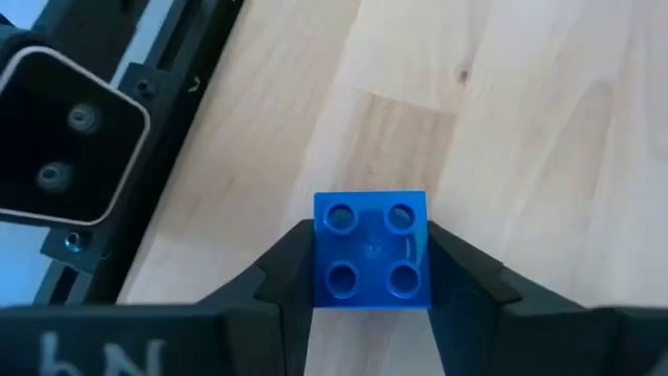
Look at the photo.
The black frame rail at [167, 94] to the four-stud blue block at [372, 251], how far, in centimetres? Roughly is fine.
9cm

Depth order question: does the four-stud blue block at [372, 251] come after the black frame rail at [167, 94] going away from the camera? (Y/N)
N

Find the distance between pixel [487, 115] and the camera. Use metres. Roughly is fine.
0.11m

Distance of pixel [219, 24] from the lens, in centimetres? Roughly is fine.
13cm

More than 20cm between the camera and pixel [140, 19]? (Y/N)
N

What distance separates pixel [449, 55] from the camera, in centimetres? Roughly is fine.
12cm

